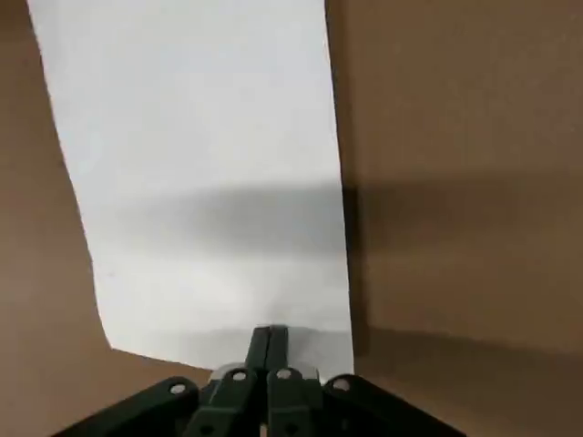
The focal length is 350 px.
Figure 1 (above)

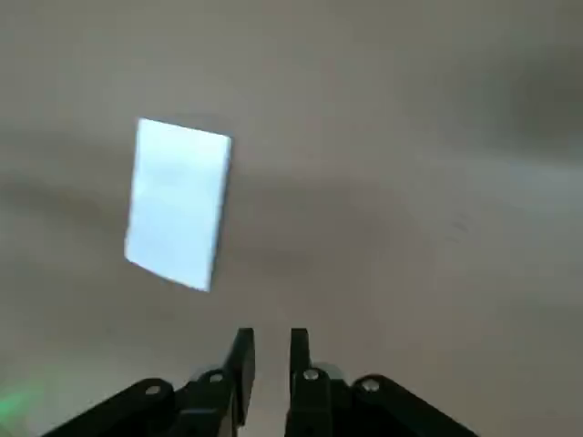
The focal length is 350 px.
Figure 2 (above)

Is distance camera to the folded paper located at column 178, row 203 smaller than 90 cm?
yes
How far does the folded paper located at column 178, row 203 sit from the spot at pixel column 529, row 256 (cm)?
The 3D distance between the spot at pixel column 529, row 256 and the folded paper located at column 178, row 203 comes to 43.8 cm.
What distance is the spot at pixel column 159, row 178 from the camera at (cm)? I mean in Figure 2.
From where the picture was taken, the spot at pixel column 159, row 178 is about 50.2 cm away.
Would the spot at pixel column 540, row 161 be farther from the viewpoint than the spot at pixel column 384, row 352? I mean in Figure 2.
no
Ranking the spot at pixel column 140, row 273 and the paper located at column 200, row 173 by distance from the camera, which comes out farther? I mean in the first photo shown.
Of the spot at pixel column 140, row 273 and the paper located at column 200, row 173, the camera is farther from the spot at pixel column 140, row 273.
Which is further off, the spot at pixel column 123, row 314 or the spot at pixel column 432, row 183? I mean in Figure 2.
Seen from the camera, of the spot at pixel column 123, row 314 and the spot at pixel column 432, row 183 the further one is the spot at pixel column 123, row 314.
